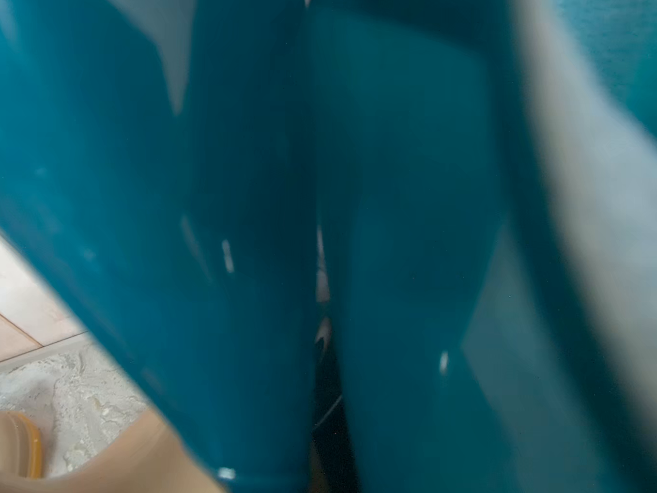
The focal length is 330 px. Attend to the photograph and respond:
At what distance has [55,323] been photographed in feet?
1.03

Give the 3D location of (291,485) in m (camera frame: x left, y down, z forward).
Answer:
(0.008, 0.047, 0.068)

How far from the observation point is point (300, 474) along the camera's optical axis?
0.07m

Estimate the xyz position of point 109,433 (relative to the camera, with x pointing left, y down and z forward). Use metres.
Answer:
(0.183, 0.146, 0.246)

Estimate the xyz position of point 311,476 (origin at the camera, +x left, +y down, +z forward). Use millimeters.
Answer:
(4, 46, 69)

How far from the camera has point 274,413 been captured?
71 millimetres

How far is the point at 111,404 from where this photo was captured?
26.2cm

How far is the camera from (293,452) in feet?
0.23

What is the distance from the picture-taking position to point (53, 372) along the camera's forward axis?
0.28 metres

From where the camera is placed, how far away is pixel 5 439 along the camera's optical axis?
21.4 centimetres

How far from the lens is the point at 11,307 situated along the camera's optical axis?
28.4cm

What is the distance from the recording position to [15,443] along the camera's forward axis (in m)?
0.22
